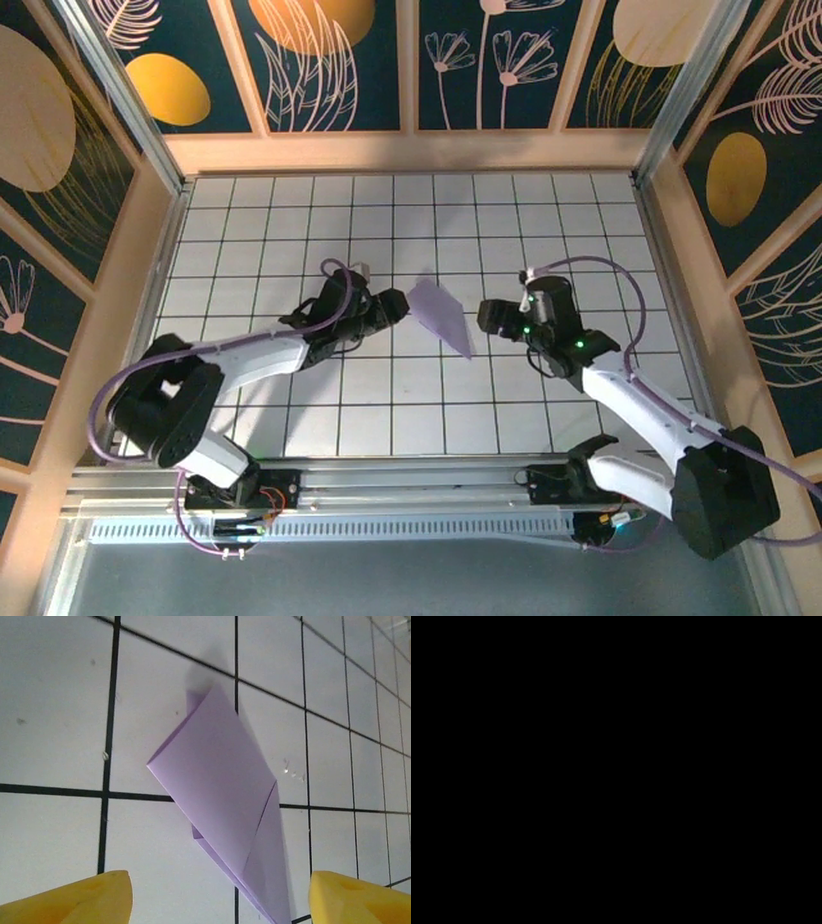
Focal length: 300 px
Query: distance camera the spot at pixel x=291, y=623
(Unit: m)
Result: 0.303 meters
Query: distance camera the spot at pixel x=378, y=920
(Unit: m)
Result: 0.061 meters
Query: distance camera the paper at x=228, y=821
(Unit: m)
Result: 0.212 meters
